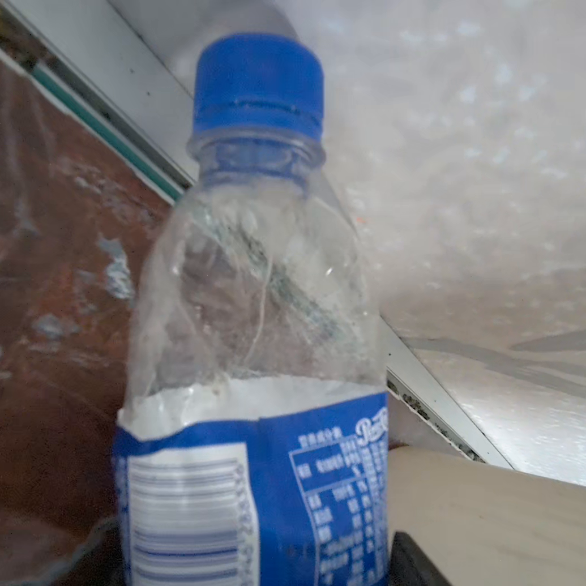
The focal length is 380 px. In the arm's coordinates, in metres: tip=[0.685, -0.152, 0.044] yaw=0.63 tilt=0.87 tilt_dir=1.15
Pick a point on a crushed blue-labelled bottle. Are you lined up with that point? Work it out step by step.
Crushed blue-labelled bottle: pixel (249, 463)
Where the gripper would land, going straight down: (261, 558)
Offset right in the image ≈ -0.018 m
Offset up in the image ≈ 0.032 m
Image right, in the arm's axes = (cos(yaw), sin(yaw)) = (cos(0.63), sin(0.63)) = (0.808, 0.589)
Image up, in the arm's axes = (-sin(yaw), cos(yaw)) = (-0.589, 0.808)
Move = offset right × image right + offset up × image up = -0.018 × (0.808, 0.589) + 0.032 × (-0.589, 0.808) = (-0.033, 0.015) m
Target = tip + move = (0.685, -0.152) + (-0.033, 0.015) = (0.652, -0.137) m
Length of the move = √((-0.033)² + 0.015²) = 0.036 m
Lined up (within 0.02 m)? 0.036 ≥ 0.02, so no
